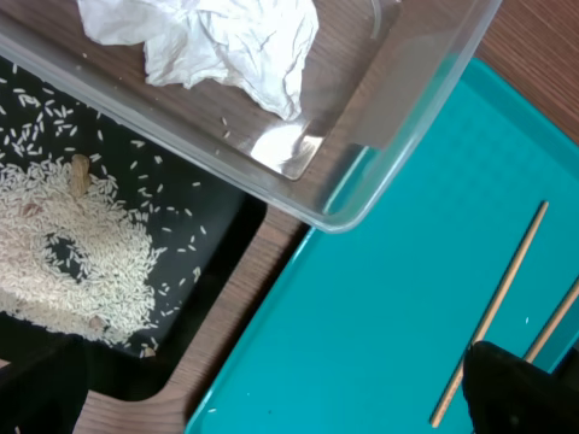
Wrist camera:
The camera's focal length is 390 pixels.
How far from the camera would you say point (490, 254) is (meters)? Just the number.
0.363
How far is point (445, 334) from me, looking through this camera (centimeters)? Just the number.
37.1
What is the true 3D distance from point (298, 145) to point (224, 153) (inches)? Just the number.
2.3
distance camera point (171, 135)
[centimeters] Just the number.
19.0
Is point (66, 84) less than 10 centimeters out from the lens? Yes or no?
no
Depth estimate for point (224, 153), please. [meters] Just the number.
0.283
